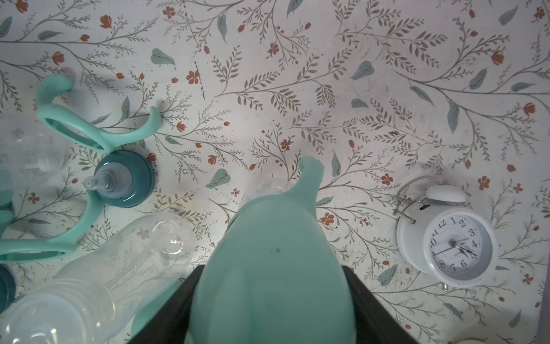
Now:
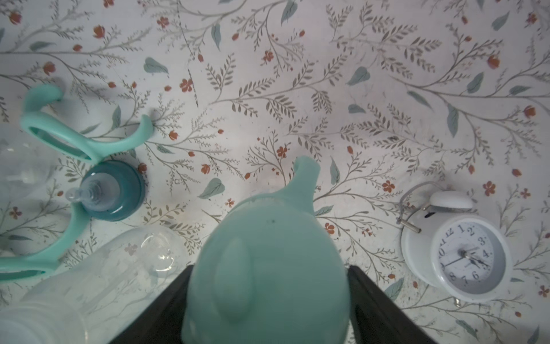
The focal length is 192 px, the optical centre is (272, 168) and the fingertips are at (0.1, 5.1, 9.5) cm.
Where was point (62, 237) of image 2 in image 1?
[79, 222]
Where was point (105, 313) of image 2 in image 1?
[126, 289]
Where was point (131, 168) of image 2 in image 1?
[141, 158]
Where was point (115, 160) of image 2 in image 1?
[126, 149]
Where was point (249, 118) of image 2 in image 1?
[254, 111]
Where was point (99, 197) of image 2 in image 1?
[113, 185]
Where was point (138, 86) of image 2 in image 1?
[145, 78]
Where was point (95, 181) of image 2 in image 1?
[108, 170]
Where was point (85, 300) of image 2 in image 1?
[109, 277]
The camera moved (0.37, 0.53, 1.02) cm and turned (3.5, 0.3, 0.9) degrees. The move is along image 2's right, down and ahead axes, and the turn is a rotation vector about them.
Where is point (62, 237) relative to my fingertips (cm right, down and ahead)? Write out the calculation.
In image 1: (79, 222)
Lens distortion: small, but non-square pixels can throw off triangulation
Depth by eye ≈ 20.7 cm
Right of the camera ≈ -22.7 cm
Down from the camera ≈ 7.0 cm
Offset = (right, down, depth) - fingertips = (-22.7, 7.0, 20.7) - (0.1, 5.1, 9.5) = (-22.8, 1.9, 11.2) cm
Between the fingers? no
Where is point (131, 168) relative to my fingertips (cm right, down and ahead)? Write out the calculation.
In image 1: (141, 158)
Lens distortion: small, but non-square pixels can throw off triangulation
Depth by eye ≈ 22.9 cm
Right of the camera = (x - centre x) × depth / focal length = (131 - 272) × 22.9 / 192 = -16.8 cm
Down from the camera = (y - centre y) × depth / focal length = (168 - 168) × 22.9 / 192 = 0.0 cm
Offset = (right, down, depth) - fingertips = (-16.8, 0.0, 22.9) - (0.1, 5.1, 9.5) = (-16.9, -5.1, 13.4) cm
Between the fingers? no
